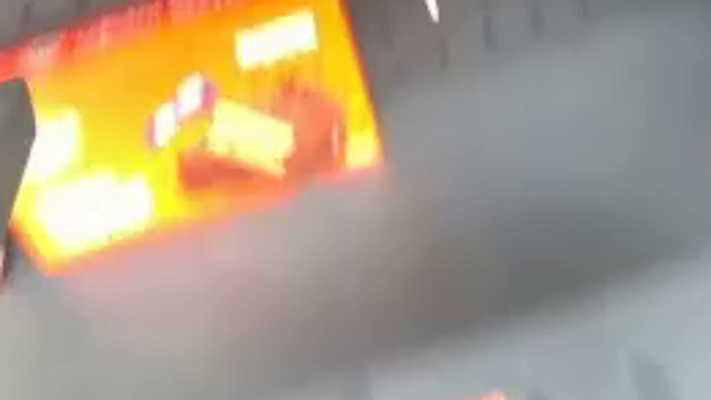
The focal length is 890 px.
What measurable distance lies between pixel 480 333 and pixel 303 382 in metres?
0.072

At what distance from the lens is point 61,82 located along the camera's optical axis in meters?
0.356

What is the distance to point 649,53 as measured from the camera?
1.442ft

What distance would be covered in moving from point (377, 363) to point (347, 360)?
1.2cm

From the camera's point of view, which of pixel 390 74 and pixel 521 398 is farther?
pixel 390 74

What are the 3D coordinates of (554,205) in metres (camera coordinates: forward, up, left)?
(0.391, -0.002, -0.086)

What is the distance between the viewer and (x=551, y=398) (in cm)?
33.0

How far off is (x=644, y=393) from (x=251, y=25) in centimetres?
20.4

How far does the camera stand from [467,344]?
35.3 cm

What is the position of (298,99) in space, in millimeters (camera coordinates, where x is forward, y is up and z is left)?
(389, 44, 25)

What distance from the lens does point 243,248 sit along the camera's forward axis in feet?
1.342

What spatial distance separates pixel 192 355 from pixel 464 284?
118 millimetres

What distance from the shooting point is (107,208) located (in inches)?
16.04

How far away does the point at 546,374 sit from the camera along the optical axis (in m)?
0.337

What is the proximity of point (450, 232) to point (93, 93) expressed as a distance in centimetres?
16.4

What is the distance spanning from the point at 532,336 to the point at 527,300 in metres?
0.017

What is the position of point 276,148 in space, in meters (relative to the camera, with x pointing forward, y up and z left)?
(0.407, 0.024, 0.036)

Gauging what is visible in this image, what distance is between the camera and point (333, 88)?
39.0cm

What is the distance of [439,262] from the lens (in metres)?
0.383

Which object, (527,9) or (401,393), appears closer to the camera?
(401,393)
